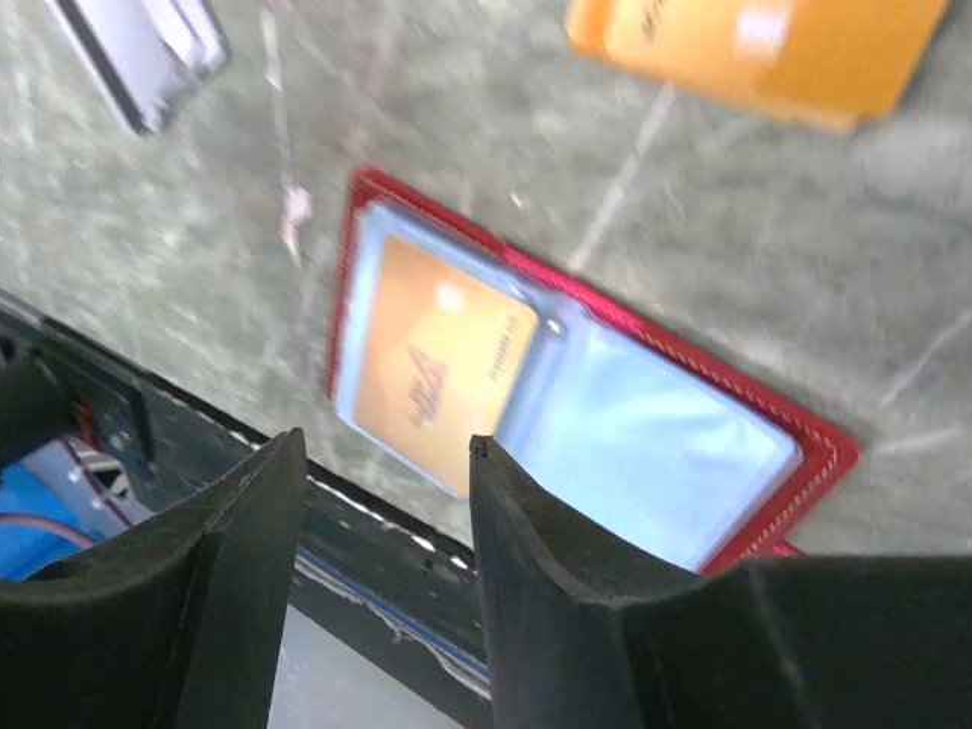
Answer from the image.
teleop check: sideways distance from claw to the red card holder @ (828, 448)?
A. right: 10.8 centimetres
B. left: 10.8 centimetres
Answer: A. right: 10.8 centimetres
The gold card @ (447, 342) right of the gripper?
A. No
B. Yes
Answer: B. Yes
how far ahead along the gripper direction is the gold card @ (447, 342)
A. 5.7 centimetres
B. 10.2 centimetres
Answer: A. 5.7 centimetres
